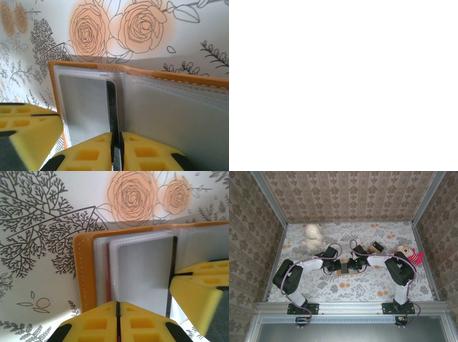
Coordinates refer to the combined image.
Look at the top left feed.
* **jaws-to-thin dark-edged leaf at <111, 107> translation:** 0.004 m to the left, 0.022 m up, 0.005 m forward.
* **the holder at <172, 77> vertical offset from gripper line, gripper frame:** 0.047 m up.
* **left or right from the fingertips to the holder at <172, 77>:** Right.
